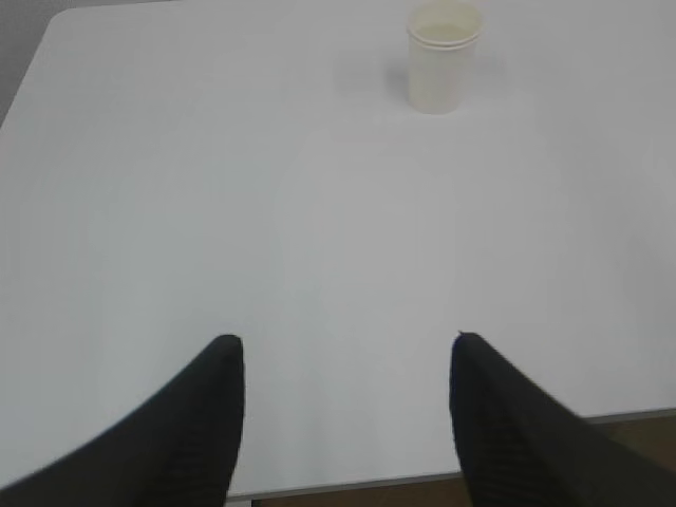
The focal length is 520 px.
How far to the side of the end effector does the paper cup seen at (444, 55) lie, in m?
0.077 meters to the right.
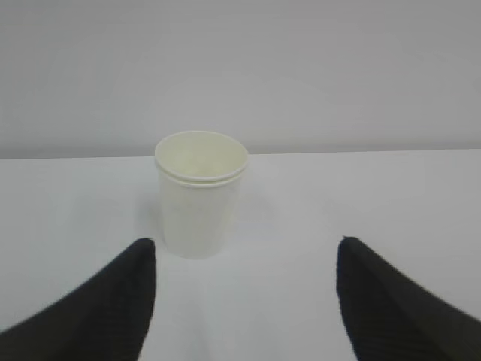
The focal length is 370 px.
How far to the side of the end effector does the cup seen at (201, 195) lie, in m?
0.031 meters to the left.
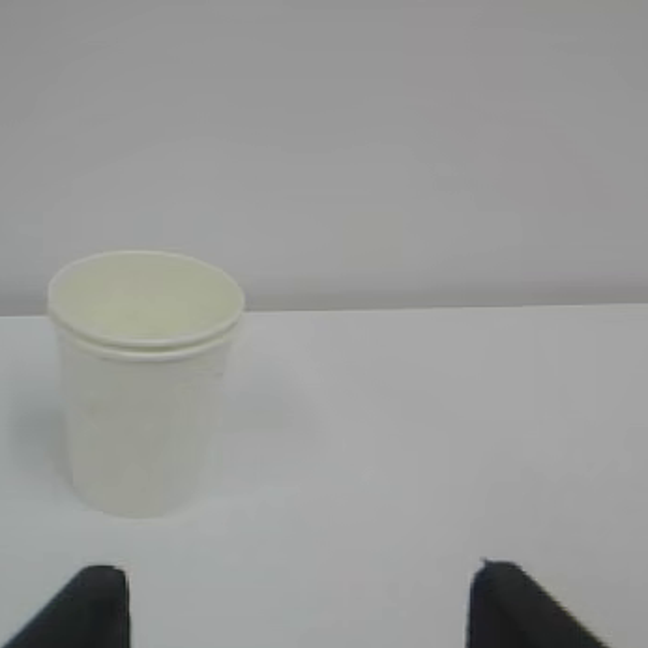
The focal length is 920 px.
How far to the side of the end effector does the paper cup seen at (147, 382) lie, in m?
0.050 meters to the left.
